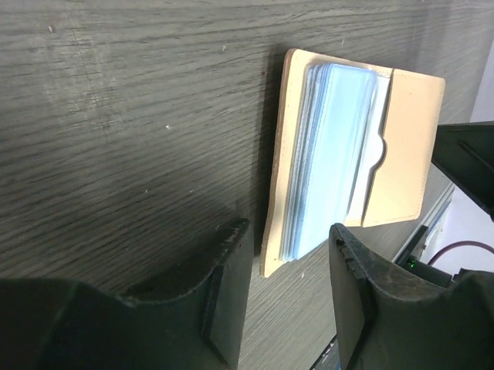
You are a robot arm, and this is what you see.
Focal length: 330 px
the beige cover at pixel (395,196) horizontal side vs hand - right
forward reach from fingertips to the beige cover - 6.2 centimeters
